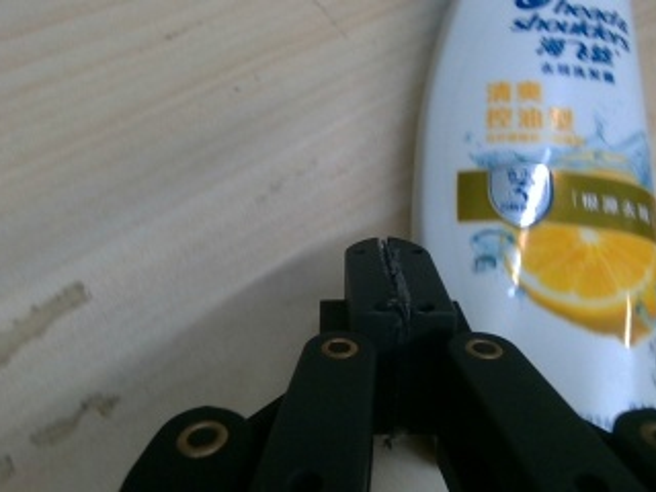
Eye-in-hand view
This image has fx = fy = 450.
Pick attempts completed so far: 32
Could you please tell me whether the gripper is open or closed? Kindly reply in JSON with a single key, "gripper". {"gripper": "closed"}
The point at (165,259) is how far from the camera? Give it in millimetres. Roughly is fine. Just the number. 117
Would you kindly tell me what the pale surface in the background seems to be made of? Wood or wood-effect laminate
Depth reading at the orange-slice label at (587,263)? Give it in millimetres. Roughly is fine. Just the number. 113
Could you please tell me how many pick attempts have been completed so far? 32 pick attempts
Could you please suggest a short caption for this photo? Gripper beside a shampoo bottle
